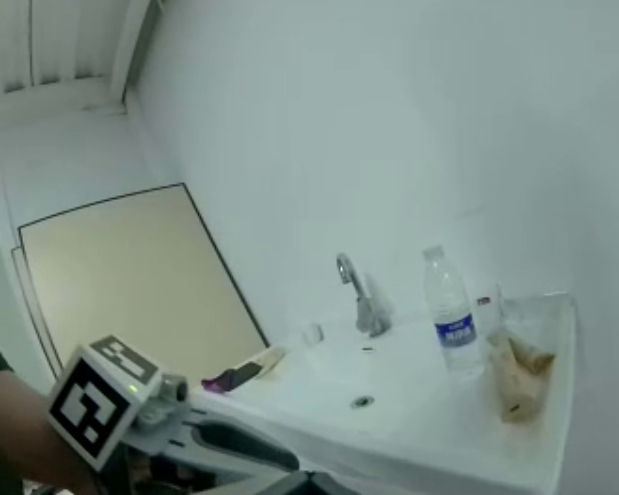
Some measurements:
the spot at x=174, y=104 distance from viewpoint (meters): 1.560
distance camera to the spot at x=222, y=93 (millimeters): 1223
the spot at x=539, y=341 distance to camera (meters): 0.388
